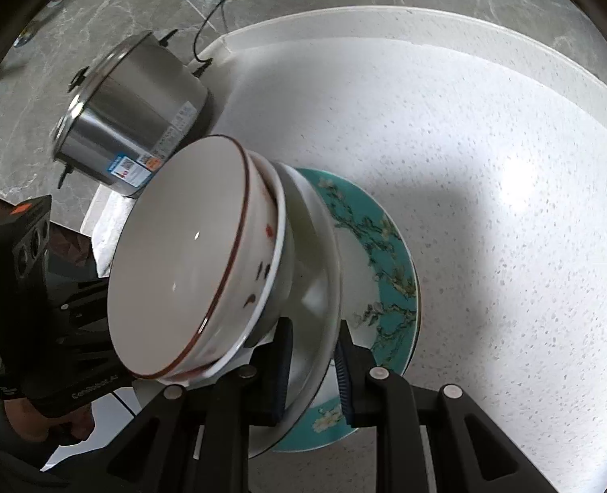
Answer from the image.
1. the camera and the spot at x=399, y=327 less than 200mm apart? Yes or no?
yes
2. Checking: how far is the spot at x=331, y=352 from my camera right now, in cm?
9.1cm
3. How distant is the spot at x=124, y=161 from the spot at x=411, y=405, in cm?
37.1cm
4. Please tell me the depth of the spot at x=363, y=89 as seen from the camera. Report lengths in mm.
239mm
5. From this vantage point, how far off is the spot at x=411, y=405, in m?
0.057m
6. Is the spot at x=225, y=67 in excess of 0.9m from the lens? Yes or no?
no
